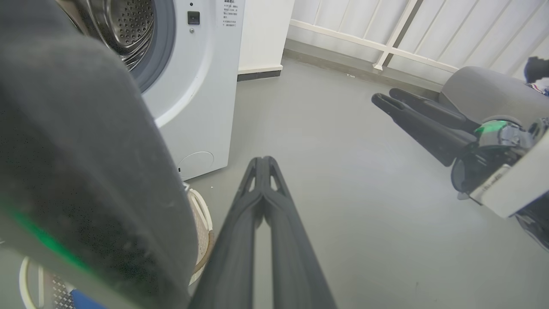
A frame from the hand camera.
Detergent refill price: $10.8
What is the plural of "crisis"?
Crises
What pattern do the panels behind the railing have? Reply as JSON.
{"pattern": "parallel lines"}
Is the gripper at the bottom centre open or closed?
It looks closed, with its fingertips together.
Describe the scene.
A robot's dark gripper points out over a smooth grey floor, with a front-loading washing machine at the upper left. Another robot arm with dark fingers reaches in from the right. White railings and panels line the back.
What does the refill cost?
$10.8
Which object has the greater depth, the spot at (x=233, y=162) or the spot at (x=495, y=99)?
the spot at (x=495, y=99)
Which one is less deep in the scene, the white washing machine at (x=201, y=107) or the white railing at (x=386, y=51)?
the white washing machine
From this vantage point, how far off is the spot at (x=436, y=68) (centimeters)? No need to be exact.
163 cm
